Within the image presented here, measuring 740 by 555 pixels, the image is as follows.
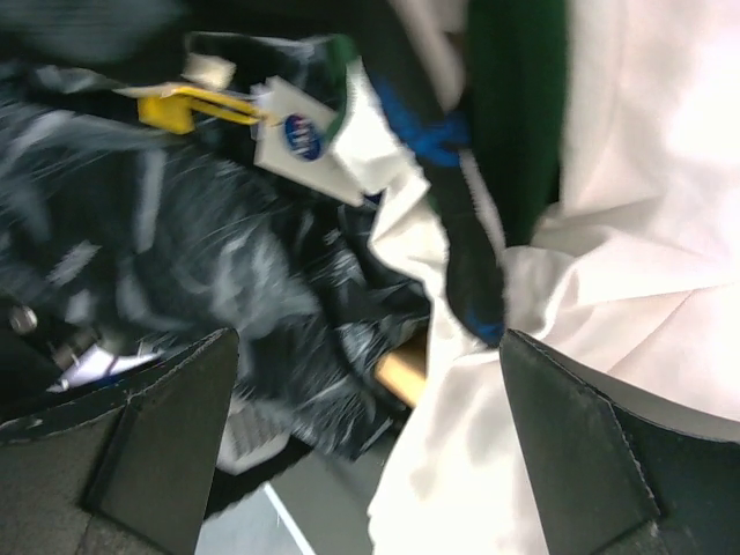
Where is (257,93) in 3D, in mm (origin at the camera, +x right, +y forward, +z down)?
(-72, 275, -116)

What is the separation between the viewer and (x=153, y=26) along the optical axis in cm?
13.6

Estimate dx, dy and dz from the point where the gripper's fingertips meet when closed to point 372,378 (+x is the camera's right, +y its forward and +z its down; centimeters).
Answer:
(0.1, 10.7, 3.5)

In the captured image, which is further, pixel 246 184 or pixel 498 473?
pixel 246 184

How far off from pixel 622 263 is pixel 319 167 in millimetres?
198

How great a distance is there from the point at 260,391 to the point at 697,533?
0.186 meters

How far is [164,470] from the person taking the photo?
97mm

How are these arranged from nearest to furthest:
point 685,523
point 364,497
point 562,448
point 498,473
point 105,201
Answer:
1. point 685,523
2. point 562,448
3. point 498,473
4. point 105,201
5. point 364,497

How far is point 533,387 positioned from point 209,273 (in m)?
0.163

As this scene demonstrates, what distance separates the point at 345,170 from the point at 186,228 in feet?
0.418

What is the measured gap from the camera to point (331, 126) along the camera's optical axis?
305 mm

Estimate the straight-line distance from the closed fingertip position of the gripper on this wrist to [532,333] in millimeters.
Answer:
67

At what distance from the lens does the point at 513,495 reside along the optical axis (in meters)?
0.167

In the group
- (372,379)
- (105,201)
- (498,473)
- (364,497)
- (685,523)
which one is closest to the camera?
(685,523)

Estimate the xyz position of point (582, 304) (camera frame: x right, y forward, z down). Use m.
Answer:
(0.081, 0.177, 0.009)

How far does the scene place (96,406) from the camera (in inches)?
3.41

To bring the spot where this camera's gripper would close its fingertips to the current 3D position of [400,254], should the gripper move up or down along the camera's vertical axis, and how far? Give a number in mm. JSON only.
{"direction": "up", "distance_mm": 35}

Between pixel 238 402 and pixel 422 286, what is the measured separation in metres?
0.116

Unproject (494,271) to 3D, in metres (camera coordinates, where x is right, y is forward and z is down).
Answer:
(0.044, 0.166, -0.004)

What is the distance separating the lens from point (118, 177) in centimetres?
21.6

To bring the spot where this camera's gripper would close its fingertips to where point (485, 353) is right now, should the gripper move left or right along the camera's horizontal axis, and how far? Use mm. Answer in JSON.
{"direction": "right", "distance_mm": 46}

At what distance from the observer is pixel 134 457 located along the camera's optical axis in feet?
0.278

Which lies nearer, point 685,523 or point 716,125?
point 685,523

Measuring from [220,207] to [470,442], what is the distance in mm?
161

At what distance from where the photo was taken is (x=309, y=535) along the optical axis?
13.88 inches

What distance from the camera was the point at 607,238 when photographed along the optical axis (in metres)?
0.182

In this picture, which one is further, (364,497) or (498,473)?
(364,497)
